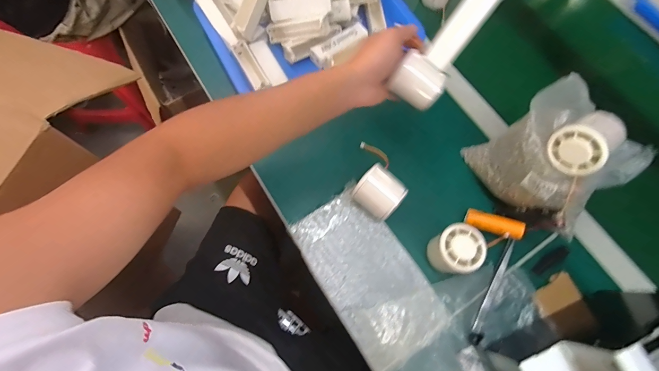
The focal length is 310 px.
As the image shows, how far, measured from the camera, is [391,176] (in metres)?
0.423

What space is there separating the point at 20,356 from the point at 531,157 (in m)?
0.488

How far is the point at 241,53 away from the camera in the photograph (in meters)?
0.530

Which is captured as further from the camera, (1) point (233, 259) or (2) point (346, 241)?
(1) point (233, 259)

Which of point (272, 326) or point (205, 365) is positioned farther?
point (272, 326)

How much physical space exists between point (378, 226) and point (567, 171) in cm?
23.8

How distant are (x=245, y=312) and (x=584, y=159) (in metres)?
0.617

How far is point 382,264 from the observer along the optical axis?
17.03 inches

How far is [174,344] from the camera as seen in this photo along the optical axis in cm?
29.1

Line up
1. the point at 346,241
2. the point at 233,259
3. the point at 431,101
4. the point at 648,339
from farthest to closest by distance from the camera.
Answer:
the point at 233,259, the point at 346,241, the point at 431,101, the point at 648,339

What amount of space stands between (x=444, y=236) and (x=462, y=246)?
24mm

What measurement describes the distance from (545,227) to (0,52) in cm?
90.0

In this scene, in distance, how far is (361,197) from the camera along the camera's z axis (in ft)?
1.379

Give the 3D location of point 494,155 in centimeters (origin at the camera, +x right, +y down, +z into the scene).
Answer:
(23.7, -4.3, 44.6)

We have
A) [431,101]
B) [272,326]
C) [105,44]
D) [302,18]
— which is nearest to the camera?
[431,101]

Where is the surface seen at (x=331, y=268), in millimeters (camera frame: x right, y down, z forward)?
(3, 114, 428)

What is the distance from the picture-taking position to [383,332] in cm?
39.8

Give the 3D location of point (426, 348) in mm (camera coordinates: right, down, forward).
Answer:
(126, 210, 400)

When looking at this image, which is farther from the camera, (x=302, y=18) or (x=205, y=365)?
(x=302, y=18)

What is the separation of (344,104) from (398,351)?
0.315m

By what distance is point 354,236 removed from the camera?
1.452 feet

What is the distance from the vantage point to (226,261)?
0.584m

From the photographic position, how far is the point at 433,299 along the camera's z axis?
41.5cm
